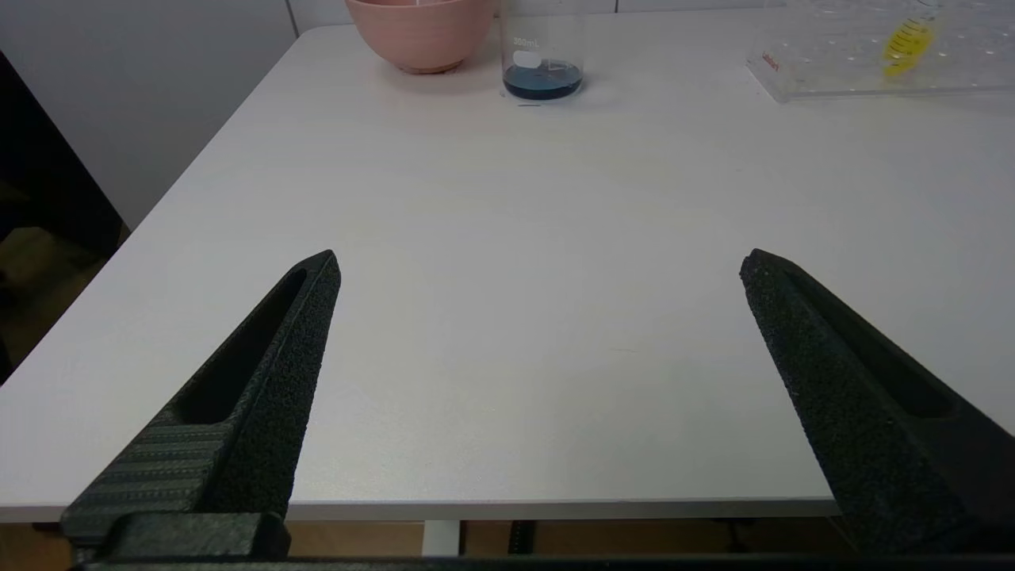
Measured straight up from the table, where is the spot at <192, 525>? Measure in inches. 5.9
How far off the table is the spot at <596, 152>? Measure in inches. 0.0
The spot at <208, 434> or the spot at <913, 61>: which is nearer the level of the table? spot at <913, 61>
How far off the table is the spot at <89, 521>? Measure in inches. 5.9
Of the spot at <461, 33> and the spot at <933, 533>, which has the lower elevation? spot at <461, 33>
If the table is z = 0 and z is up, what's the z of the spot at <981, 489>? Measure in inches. 5.7
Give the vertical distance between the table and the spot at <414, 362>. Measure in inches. 0.0
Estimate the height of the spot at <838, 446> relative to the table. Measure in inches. 5.0
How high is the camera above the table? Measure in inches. 8.3
